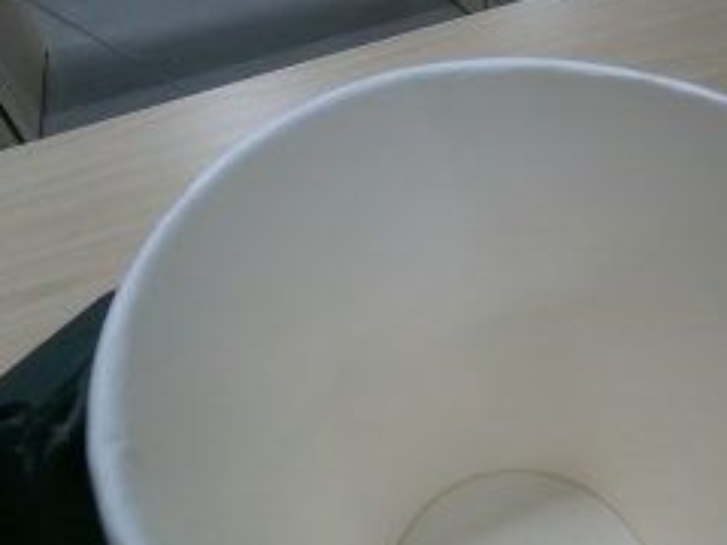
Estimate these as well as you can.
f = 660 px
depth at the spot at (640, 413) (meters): 0.118
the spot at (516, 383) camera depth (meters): 0.132
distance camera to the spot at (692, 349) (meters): 0.100
